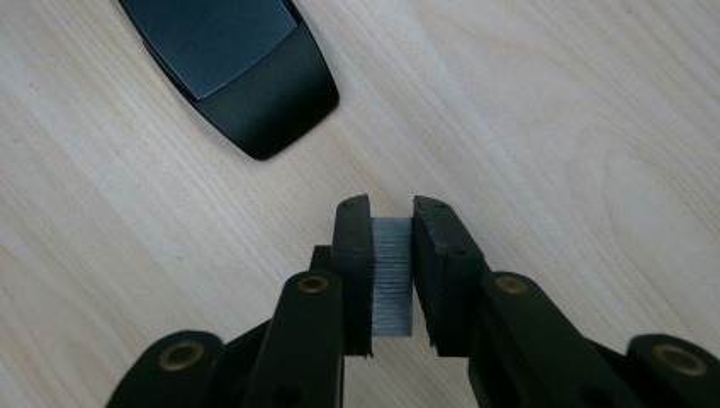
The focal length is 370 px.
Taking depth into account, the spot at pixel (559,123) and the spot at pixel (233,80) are 5 inches apart.
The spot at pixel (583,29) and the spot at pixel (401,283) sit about 5 inches from each other.
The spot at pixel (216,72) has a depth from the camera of 5 inches.
